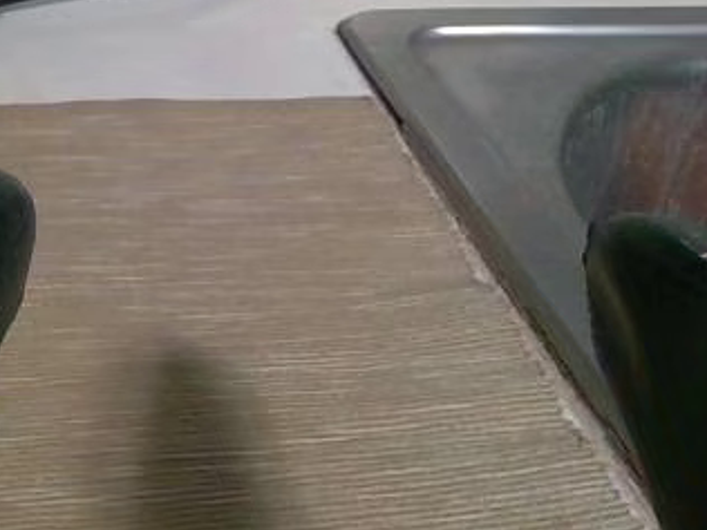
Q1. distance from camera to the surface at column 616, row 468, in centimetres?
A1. Estimated at 18.6 centimetres.

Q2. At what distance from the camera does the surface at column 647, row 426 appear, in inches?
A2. Roughly 3.7 inches from the viewpoint.

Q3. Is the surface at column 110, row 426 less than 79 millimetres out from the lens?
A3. no

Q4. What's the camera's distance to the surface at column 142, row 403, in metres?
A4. 0.179 metres from the camera.

